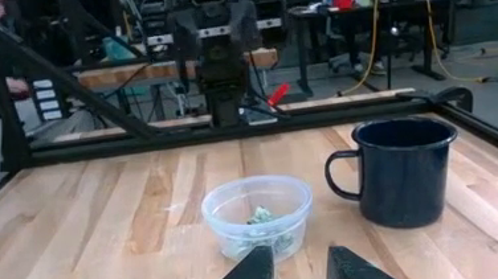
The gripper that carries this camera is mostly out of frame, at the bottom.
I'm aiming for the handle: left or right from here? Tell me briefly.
From what I can see, right.
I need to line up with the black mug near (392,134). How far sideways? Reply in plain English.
12.5 cm to the right to line up with the black mug.
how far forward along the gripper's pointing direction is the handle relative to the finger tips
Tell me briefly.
I'd say 34.9 cm.
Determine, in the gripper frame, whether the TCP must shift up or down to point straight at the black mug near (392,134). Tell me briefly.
Go down.
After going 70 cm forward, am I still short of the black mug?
nope
